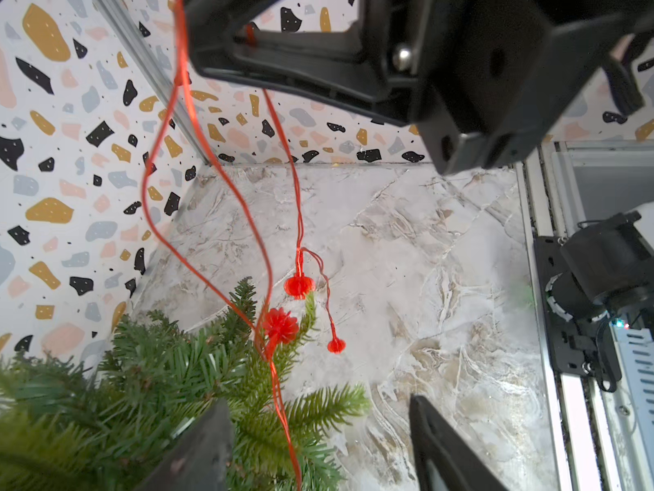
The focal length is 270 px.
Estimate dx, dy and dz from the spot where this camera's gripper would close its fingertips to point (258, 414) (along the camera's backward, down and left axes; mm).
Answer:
(-61, 37, 38)

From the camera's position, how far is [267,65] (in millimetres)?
88

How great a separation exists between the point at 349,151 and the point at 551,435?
1.926 feet

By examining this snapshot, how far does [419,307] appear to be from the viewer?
44.3 centimetres

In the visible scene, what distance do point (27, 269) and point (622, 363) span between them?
85.6cm

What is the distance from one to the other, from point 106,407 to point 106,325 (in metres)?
0.515

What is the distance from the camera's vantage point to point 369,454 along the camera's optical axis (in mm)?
355

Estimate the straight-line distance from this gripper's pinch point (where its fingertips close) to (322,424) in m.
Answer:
0.061

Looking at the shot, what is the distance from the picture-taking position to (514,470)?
325mm

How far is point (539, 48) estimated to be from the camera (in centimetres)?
6.5

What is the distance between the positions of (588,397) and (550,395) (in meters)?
0.046

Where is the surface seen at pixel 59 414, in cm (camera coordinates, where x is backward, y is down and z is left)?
(-12.9, 7.7, 13.1)

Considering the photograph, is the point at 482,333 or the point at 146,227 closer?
the point at 482,333

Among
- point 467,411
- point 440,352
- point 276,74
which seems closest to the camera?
point 276,74

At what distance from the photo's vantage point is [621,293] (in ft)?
0.984

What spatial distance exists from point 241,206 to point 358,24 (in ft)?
1.826

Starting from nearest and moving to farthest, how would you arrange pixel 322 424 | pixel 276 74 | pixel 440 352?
pixel 276 74 → pixel 322 424 → pixel 440 352

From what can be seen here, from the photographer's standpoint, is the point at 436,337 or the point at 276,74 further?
the point at 436,337

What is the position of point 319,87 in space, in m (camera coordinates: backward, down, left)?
(-0.098, -0.051, 0.003)

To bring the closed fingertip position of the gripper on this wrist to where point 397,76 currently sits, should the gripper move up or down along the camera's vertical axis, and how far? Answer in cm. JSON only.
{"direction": "up", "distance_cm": 10.6}

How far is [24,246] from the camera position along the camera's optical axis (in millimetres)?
414

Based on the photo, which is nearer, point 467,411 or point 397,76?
point 397,76

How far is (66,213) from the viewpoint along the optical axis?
46.5cm

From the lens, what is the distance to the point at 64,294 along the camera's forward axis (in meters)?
0.464

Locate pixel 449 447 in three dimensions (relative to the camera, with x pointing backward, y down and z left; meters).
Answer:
(-0.068, 0.047, -0.031)

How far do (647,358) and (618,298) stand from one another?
5.35 inches

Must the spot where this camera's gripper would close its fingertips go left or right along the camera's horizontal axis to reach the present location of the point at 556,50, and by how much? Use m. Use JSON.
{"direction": "right", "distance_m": 0.053}
